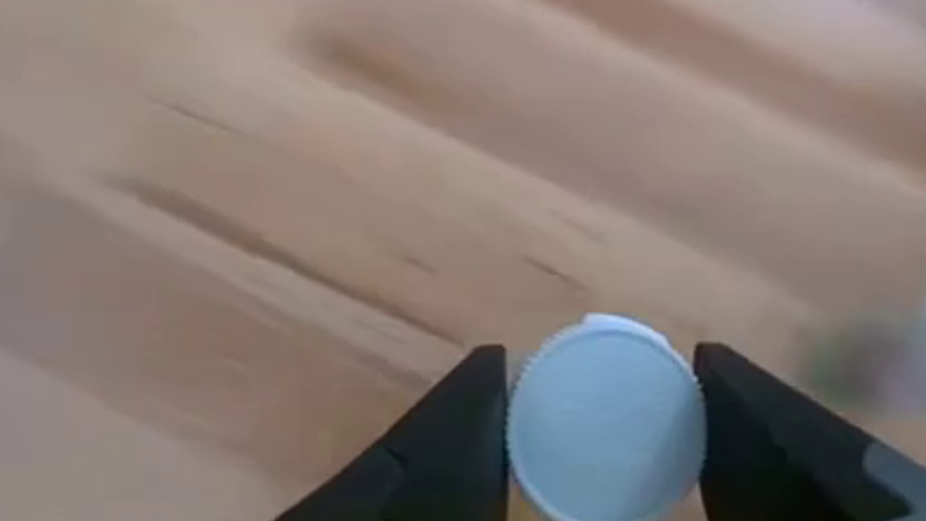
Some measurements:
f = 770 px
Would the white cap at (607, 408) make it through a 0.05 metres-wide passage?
Yep.

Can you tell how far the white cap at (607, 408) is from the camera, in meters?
0.092 metres.

